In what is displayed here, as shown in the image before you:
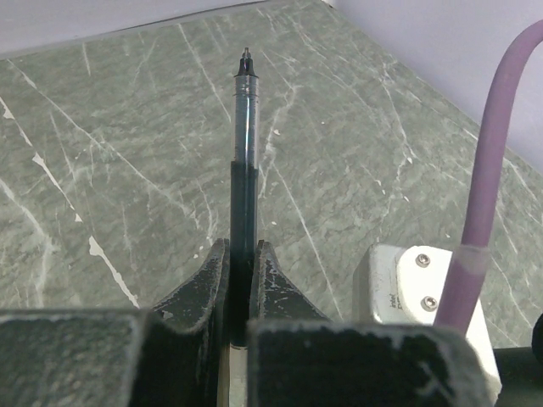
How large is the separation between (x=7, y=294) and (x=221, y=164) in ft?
0.788

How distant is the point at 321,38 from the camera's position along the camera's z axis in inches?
25.62

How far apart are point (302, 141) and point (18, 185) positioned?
1.065 feet

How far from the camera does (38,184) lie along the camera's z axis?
353mm

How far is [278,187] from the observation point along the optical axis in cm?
43.0

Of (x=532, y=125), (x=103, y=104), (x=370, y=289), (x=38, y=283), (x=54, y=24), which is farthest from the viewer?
(x=532, y=125)

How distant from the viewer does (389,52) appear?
0.684m

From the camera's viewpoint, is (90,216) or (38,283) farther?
(90,216)

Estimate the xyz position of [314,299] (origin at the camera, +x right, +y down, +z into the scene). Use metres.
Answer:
(0.042, 0.095, 0.360)

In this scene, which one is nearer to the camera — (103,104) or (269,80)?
(103,104)

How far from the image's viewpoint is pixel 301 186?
44.0 cm

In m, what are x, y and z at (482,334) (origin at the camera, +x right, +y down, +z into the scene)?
(0.076, 0.047, 0.132)

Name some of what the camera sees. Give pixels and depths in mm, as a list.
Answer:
- dark pen (244, 161): 124 mm
- desk (75, 170): 372 mm

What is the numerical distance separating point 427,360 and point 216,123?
0.455 m

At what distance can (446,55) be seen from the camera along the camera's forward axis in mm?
668

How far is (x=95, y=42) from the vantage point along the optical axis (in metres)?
0.492

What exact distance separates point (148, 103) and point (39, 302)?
0.858 feet

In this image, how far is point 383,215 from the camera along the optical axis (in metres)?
0.448
